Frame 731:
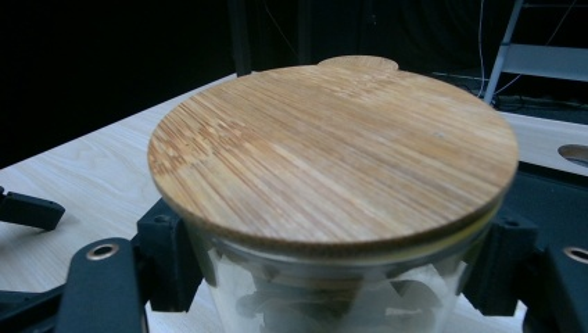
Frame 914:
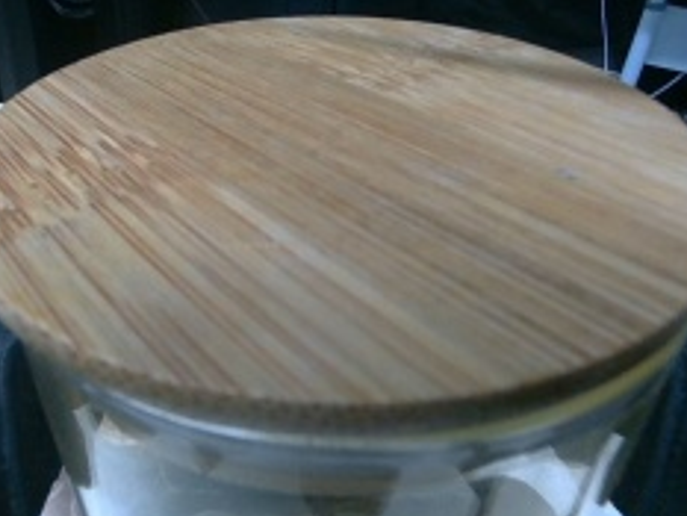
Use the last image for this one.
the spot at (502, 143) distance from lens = 7.6 centimetres
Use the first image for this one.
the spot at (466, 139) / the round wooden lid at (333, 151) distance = 2.9 centimetres
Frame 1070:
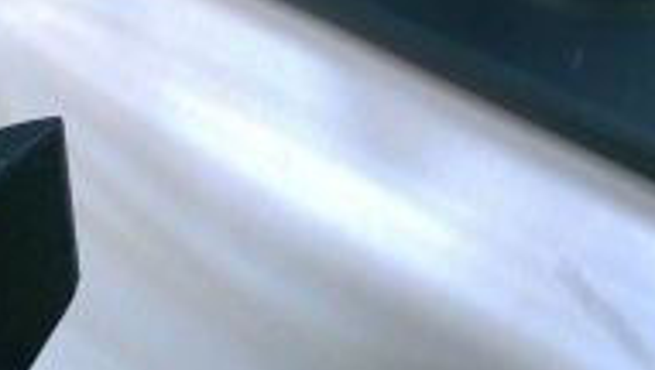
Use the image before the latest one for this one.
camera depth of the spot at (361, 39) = 10.3 centimetres
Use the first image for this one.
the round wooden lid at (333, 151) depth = 6.4 centimetres
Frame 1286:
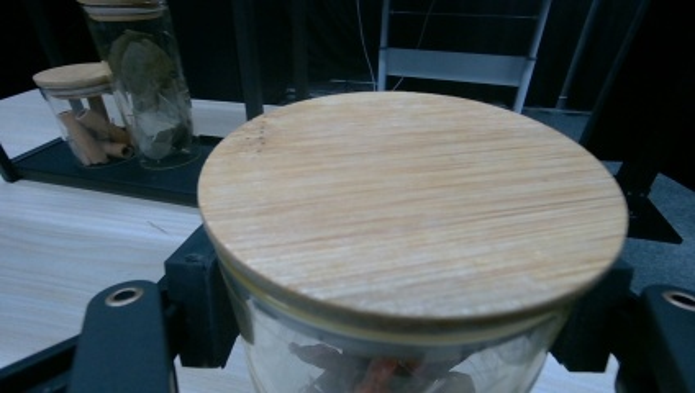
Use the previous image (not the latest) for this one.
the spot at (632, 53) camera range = 18.1 centimetres
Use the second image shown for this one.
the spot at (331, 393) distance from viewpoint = 4.8 centimetres
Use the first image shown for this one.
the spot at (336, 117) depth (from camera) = 7.6 centimetres
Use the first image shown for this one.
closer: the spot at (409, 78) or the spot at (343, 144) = the spot at (343, 144)
